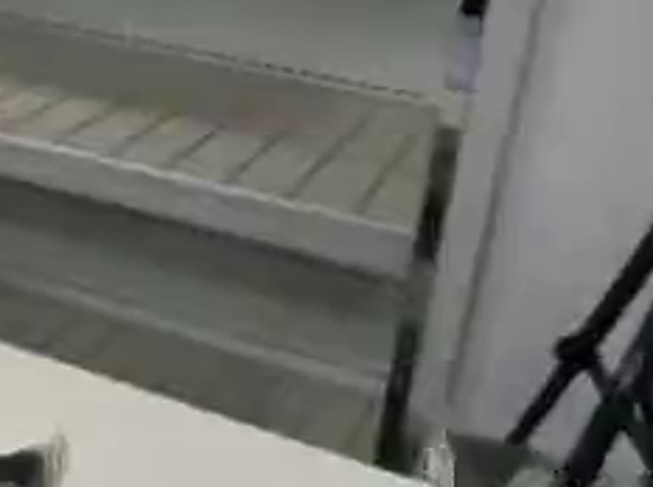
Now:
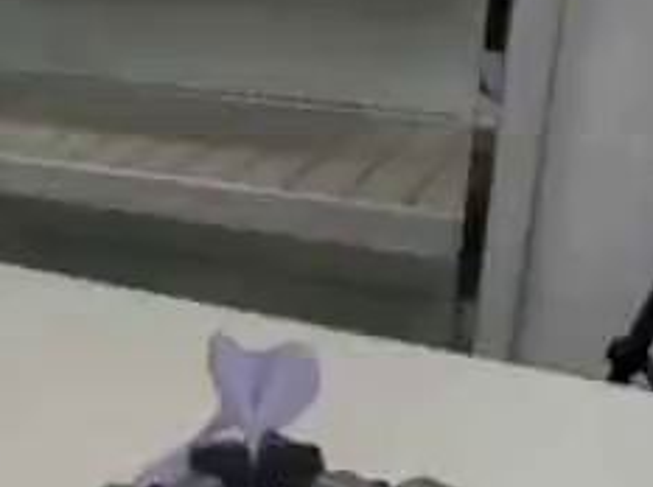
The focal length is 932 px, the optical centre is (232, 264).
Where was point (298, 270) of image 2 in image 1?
[248, 241]
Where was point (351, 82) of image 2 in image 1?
[316, 51]
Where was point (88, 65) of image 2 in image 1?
[40, 7]
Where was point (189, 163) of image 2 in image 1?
[135, 138]
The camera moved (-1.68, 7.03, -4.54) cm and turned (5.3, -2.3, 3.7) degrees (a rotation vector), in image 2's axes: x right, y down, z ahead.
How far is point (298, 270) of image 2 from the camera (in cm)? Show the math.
In image 1: (248, 241)
Lens distortion: small
Without the rotation = (248, 241) rotated by (-5.3, 2.3, -3.7) degrees = (287, 325)
Shift in y = 325 - 270 = 55 px
Pixels from centre = 325 - 264 = 61 px
Depth = (focal length * move down - pixels from centre * move ahead) / shift = (932 * 7.03 - 61 * (-4.54)) / 55 = (6551.96 - (-276.94)) / 55 = 6828.9 / 55 = 124.2 cm
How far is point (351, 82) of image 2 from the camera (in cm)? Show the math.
In image 1: (316, 51)
Lens distortion: small
Without the rotation = (316, 51) rotated by (-5.3, 2.3, -3.7) degrees = (341, 133)
Shift in y = 133 - 82 = 51 px
Pixels from centre = 133 - 264 = -131 px
Depth = (focal length * move down - pixels from centre * move ahead) / shift = (932 * 7.03 - (-131) * (-4.54)) / 51 = (6551.96 - 594.74) / 51 = 5957.22 / 51 = 116.8 cm
